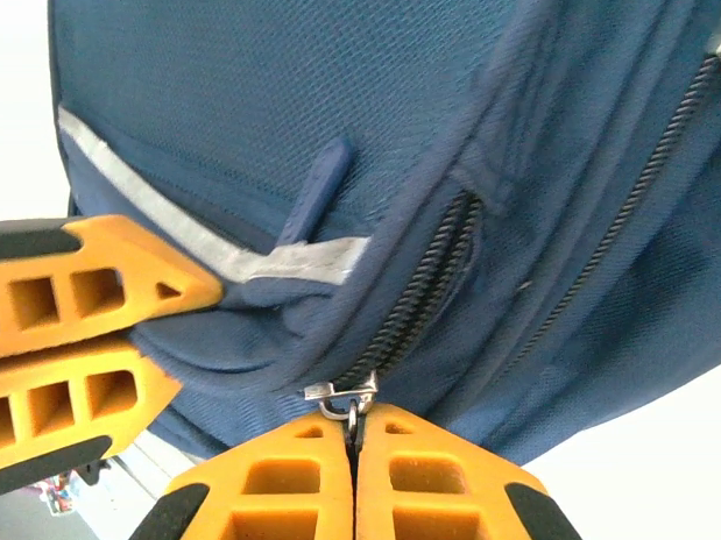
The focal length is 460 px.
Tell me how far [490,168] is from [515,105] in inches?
0.47

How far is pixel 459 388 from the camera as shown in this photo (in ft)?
0.34

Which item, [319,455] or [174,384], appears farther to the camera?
[174,384]

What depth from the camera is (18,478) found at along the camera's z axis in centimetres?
8.7

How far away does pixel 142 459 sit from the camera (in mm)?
360

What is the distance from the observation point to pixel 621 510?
0.17 m

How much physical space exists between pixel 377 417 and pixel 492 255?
0.04 metres

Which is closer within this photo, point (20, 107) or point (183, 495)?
point (183, 495)

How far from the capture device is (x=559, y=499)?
0.18 meters

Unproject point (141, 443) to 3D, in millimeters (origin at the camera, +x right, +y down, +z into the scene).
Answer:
(-176, 140, 364)

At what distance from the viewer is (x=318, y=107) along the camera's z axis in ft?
0.35

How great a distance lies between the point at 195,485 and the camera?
63 millimetres

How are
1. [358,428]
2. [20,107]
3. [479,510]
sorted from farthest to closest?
[20,107], [358,428], [479,510]

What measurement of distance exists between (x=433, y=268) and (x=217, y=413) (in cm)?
6.4

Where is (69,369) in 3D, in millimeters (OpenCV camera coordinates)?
(-55, 19, 85)

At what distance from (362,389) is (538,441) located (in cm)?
6.4

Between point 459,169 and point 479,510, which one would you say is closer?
point 479,510

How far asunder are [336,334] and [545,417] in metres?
0.07

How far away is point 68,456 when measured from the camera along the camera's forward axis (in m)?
0.09

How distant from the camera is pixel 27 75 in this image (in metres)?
0.43

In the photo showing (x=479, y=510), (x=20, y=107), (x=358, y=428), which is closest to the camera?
(x=479, y=510)

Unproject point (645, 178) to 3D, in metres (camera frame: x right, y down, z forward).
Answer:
(0.060, -0.019, 0.095)

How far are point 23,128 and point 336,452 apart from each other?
0.52 metres
